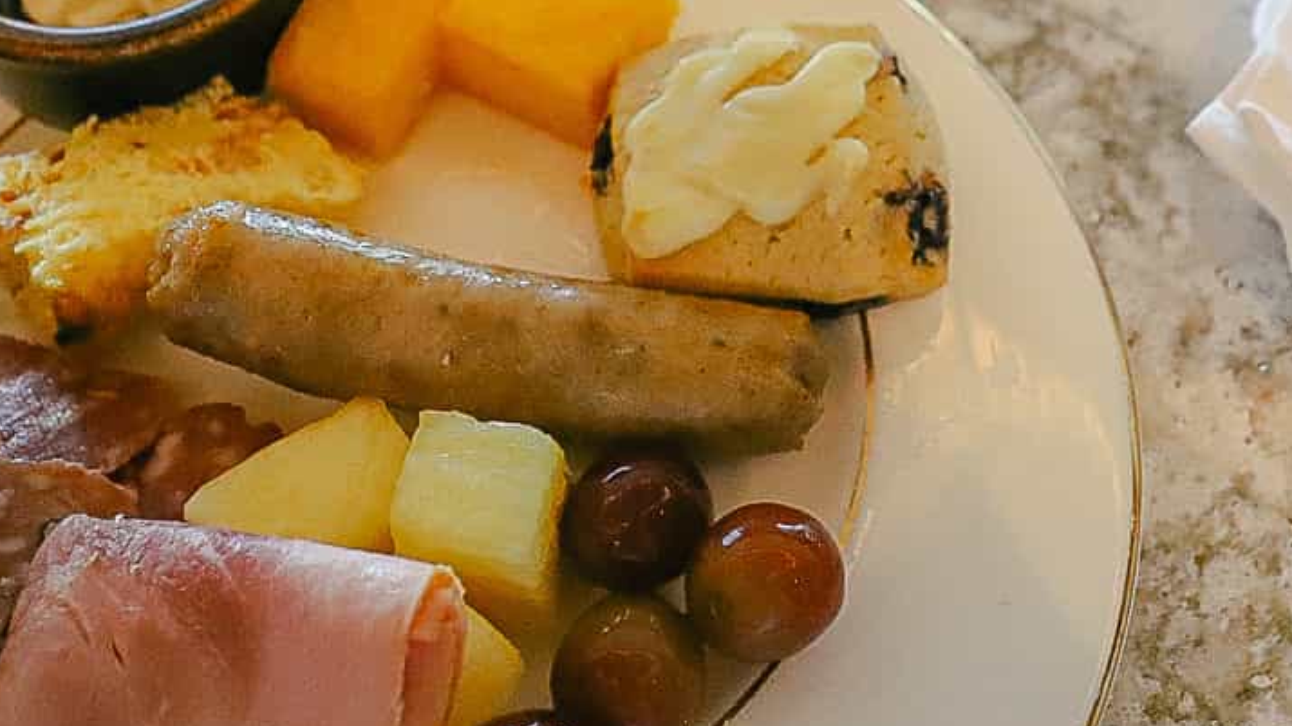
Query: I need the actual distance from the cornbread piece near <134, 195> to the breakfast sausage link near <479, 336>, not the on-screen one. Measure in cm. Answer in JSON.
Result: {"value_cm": 6.1}
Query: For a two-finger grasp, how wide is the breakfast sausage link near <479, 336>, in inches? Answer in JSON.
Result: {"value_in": 0.8}
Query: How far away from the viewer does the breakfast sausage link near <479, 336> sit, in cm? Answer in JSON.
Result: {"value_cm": 29.5}
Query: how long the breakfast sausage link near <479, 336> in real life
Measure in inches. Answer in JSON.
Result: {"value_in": 3.8}
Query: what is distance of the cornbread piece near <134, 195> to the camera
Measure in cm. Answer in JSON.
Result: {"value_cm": 31.6}
